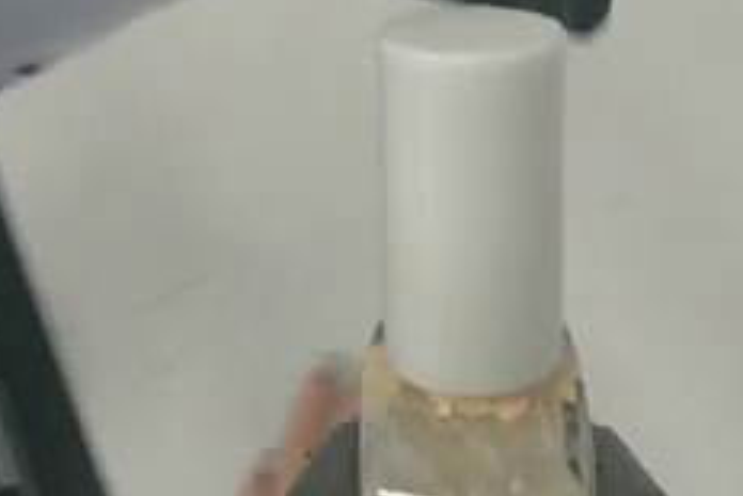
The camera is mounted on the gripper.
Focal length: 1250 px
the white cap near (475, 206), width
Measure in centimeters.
1.5 centimeters
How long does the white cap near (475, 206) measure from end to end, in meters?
0.033 meters
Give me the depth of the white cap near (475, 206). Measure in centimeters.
10.2 centimeters
